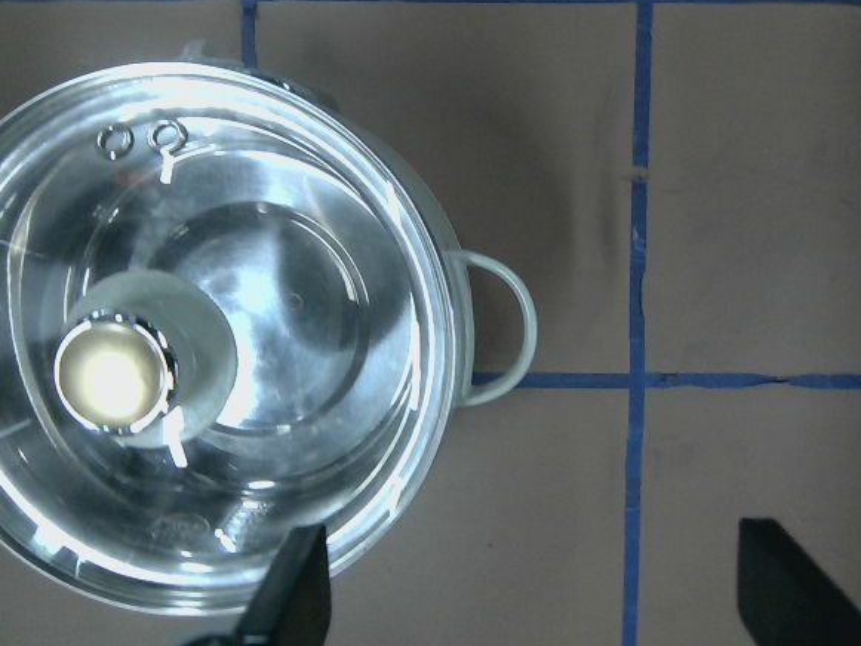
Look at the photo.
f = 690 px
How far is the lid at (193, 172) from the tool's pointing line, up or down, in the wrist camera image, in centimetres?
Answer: 9.7 centimetres up
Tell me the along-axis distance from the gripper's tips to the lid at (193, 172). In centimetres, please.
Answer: approx. 22.1 centimetres
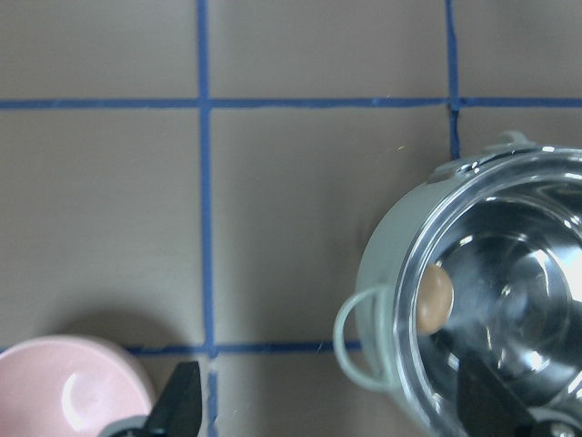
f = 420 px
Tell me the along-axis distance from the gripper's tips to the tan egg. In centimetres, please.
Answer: approx. 17.2 centimetres
